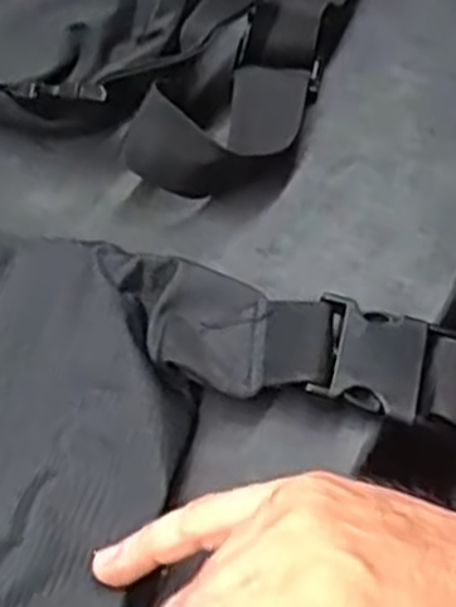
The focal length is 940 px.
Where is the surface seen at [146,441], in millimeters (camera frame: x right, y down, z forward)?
(-31, 52, 367)

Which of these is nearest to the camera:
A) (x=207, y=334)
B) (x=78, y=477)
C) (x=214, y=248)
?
(x=78, y=477)

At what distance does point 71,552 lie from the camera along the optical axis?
0.347 meters

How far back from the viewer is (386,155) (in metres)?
0.468

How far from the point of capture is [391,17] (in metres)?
0.519

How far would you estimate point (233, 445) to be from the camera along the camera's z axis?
38.8 centimetres

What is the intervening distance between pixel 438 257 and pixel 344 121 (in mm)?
92

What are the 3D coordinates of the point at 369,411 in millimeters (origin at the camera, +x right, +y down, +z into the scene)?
(57, 42, 385)

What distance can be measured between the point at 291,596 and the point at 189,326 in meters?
0.150

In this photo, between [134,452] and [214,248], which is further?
[214,248]

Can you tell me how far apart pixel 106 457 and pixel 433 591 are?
0.134m

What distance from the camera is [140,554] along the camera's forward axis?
1.105 feet

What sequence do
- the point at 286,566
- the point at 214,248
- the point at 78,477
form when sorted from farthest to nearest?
the point at 214,248
the point at 78,477
the point at 286,566

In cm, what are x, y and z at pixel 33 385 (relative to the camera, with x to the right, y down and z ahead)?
(-7.7, 3.2, 37.6)

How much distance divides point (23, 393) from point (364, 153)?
20.8cm

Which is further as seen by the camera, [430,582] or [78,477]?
[78,477]

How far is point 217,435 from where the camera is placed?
0.393 meters

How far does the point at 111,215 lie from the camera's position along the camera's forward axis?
46.1 cm

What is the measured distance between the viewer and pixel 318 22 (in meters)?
0.478

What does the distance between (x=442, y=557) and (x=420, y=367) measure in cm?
10.7

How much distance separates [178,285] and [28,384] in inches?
2.95

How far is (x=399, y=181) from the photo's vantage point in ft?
1.507
